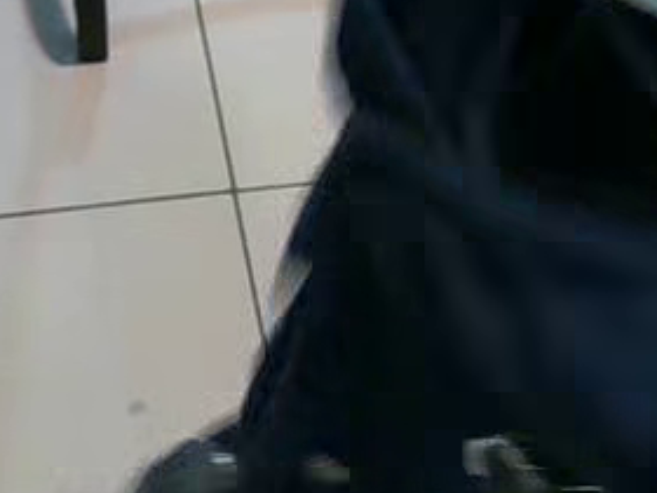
1. quick q: the surface at <17, 43> under 58cm from the cam?
A. No
B. Yes
A. No
2. Along the viewing direction, how far away is the surface at <50, 430>?
A. 30.8cm
B. 14.6cm
C. 65.0cm
D. 6.9cm
C. 65.0cm
3. How much distance separates the camera from the surface at <224, 318>?
A. 117.4cm
B. 43.7cm
C. 26.6cm
D. 71.6cm
D. 71.6cm
4. the depth at the surface at <71, 198>?
A. 73.1cm
B. 138.8cm
A. 73.1cm
5. Quick one: depth of the surface at <219, 257>?
A. 73.6cm
B. 125.9cm
A. 73.6cm
6. What's the camera's distance to the surface at <50, 383>?
A. 128.5cm
B. 248.3cm
C. 66.5cm
D. 479.9cm
C. 66.5cm
7. Please report the distance between the lens and the surface at <144, 360>.
A. 39.7cm
B. 68.9cm
B. 68.9cm
8. If you measured straight from the surface at <50, 430> to the surface at <17, 43> with a ruler, what would you get?
A. 33.0cm
B. 59.2cm
A. 33.0cm
